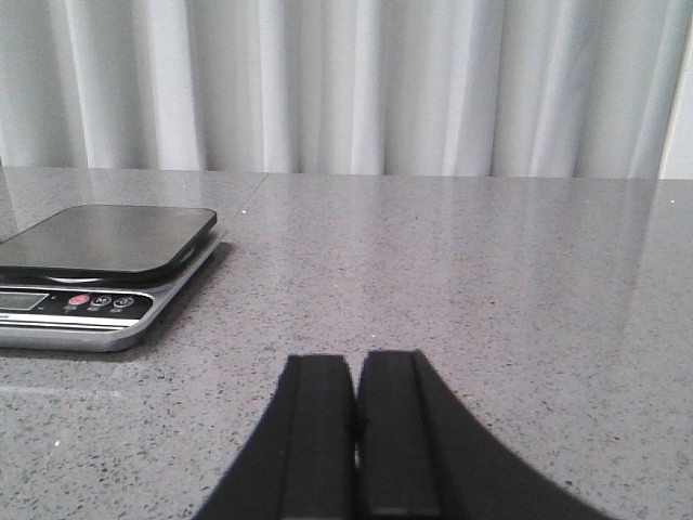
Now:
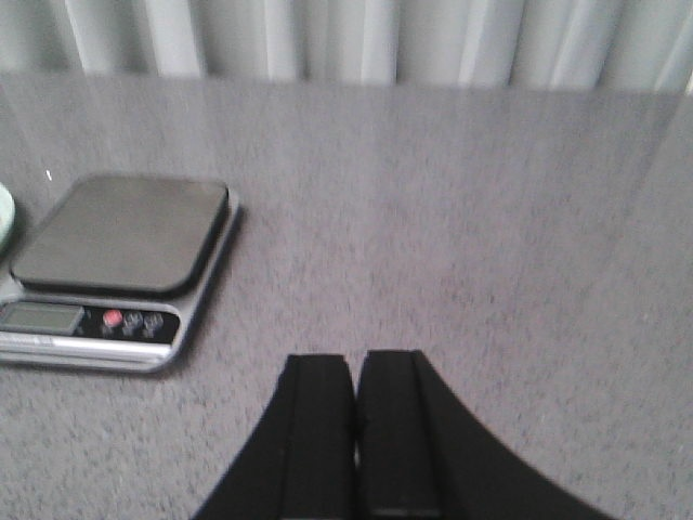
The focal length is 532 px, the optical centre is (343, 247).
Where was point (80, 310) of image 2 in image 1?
[46, 295]
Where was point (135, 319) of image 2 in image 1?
[104, 300]
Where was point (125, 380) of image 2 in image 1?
[81, 361]
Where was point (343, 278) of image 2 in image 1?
[333, 289]
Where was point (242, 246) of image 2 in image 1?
[226, 267]
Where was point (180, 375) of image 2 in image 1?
[146, 357]
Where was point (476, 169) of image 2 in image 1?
[466, 221]
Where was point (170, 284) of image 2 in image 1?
[146, 269]
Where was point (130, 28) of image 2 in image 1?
[137, 132]
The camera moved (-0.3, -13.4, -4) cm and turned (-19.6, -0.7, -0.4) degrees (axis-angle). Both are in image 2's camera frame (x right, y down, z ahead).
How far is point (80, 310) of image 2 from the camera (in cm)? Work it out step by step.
Same point in image 1: (46, 295)
Lens distortion: small
Without the rotation = (46, 295) rotated by (19.6, 0.7, 0.4) degrees = (46, 108)
Parallax in y = 108 - 310 = -202 px
Pixels from centre = 108 - 247 = -139 px
Depth = (focal length * move down - pixels from centre * move ahead) / parallax = (532 * (-13.4) - (-139) * (-4)) / (-202) = (-7128.8 - 556) / (-202) = -7684.8 / (-202) = 38.0 cm
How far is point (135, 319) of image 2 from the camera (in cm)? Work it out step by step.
Same point in image 1: (104, 300)
Lens distortion: small
Without the rotation = (104, 300) rotated by (19.6, 0.7, 0.4) degrees = (106, 114)
Parallax in y = 114 - 319 = -205 px
Pixels from centre = 114 - 247 = -133 px
Depth = (focal length * move down - pixels from centre * move ahead) / parallax = (532 * (-13.4) - (-133) * (-4)) / (-205) = (-7128.8 - 532) / (-205) = -7660.8 / (-205) = 37.4 cm
